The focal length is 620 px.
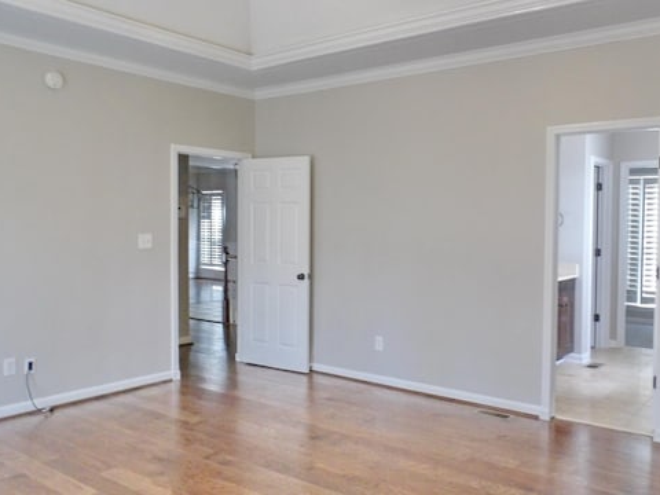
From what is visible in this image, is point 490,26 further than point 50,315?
No

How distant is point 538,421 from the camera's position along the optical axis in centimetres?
433

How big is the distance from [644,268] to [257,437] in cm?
648

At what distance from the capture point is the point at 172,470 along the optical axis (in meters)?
3.57

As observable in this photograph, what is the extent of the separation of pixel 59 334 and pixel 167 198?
1398mm

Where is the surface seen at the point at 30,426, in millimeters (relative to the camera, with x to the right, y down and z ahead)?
(-2021, 1216, 4352)

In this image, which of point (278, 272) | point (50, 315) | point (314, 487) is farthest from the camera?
point (278, 272)

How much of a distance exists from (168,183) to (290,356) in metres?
1.90

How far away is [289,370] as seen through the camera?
229 inches

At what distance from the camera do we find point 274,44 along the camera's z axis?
511 cm

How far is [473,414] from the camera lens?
14.8 feet

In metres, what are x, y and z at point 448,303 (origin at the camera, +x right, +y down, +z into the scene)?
(0.94, 0.44, 4.87)

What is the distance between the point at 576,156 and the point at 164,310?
4.24 metres

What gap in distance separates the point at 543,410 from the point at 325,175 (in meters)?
2.73

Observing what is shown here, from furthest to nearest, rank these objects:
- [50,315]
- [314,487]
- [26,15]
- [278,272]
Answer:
[278,272], [50,315], [26,15], [314,487]

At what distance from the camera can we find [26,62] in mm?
4535

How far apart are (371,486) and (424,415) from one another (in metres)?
1.26

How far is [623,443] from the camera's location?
3.87 metres

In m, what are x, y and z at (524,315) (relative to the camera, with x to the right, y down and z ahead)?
(1.42, 0.50, 4.47)

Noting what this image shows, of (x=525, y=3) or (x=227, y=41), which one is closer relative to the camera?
(x=525, y=3)

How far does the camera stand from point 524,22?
12.8 ft

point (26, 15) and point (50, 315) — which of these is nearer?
point (26, 15)

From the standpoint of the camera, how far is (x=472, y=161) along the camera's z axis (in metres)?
4.69
